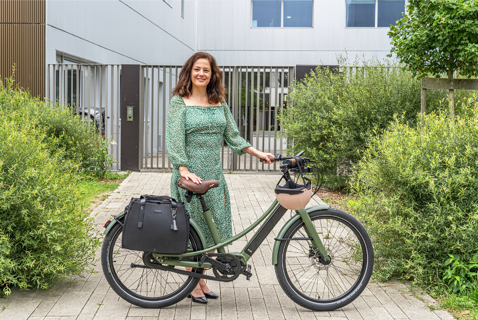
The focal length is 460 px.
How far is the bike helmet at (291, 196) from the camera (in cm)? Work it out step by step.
Endpoints: (274, 192), (311, 192)
True size ≈ 25.9 cm
Apparent size = 311 - 274 = 37 px
Distance = focal length * true size / apparent size = 460 * 25.9 / 37 = 322.0 cm
